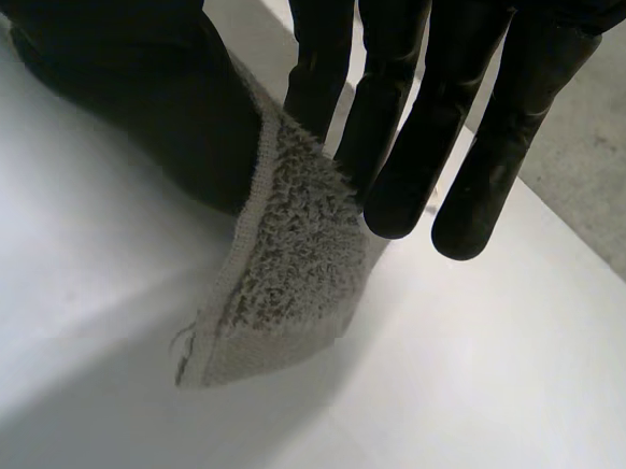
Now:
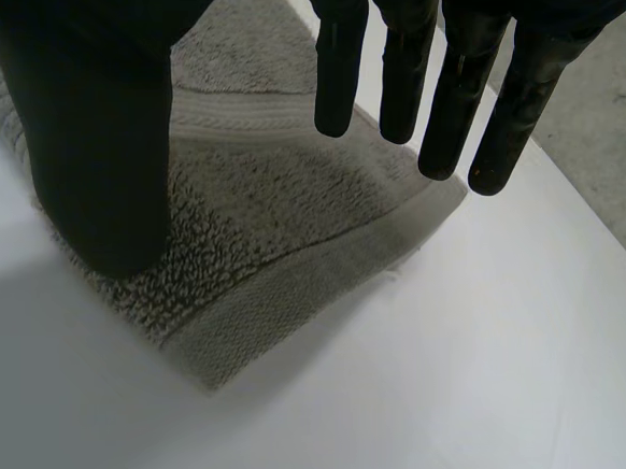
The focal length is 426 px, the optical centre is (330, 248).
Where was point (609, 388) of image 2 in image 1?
[619, 450]
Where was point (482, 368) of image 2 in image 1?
[491, 462]
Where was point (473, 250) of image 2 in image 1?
[473, 335]
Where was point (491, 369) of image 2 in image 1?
[499, 461]
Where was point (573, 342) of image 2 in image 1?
[579, 407]
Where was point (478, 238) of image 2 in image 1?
[476, 320]
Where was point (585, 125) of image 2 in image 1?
[571, 167]
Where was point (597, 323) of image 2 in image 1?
[601, 378]
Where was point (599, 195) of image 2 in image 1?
[593, 232]
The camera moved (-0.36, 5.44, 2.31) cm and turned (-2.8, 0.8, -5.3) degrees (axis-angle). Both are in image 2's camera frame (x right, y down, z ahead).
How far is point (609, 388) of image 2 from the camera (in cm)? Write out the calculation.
Match in image 1: (619, 450)
Lens distortion: small
With the camera's turn undone = (619, 450) rotated by (2.8, -0.8, 5.3) degrees = (586, 448)
Shift in y = 448 - 388 = 60 px
Pixels from centre = 448 - 248 = 200 px
Depth = (focal length · move down - pixels from centre · move ahead) / shift = (426 · 5.44 - 200 · 2.31) / 60 = (2317.44 - 462) / 60 = 1855.44 / 60 = 30.9 cm
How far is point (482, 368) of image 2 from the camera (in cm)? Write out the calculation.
Match in image 1: (491, 462)
Lens distortion: small
With the camera's turn undone = (491, 462) rotated by (2.8, -0.8, 5.3) degrees = (462, 449)
Shift in y = 449 - 368 = 81 px
Pixels from centre = 449 - 248 = 201 px
Depth = (focal length · move down - pixels from centre · move ahead) / shift = (426 · 5.44 - 201 · 2.31) / 81 = (2317.44 - 464.31) / 81 = 1853.13 / 81 = 22.9 cm
